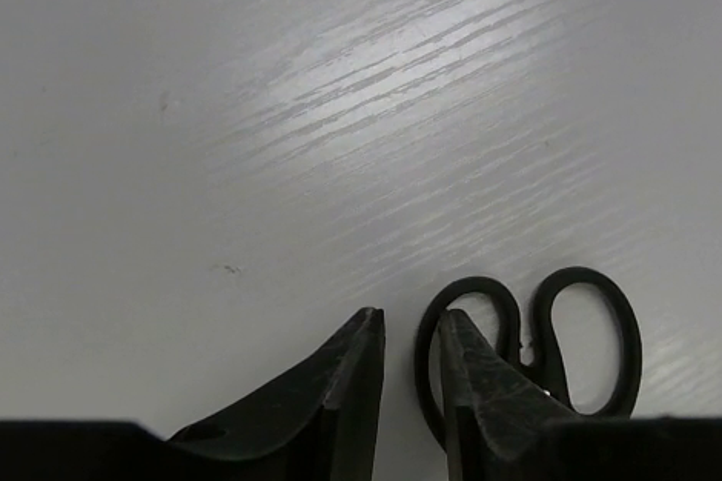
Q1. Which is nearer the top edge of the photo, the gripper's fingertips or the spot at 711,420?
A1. The gripper's fingertips

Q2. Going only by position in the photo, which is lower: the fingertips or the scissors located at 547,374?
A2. The scissors located at 547,374

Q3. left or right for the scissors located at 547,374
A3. Right

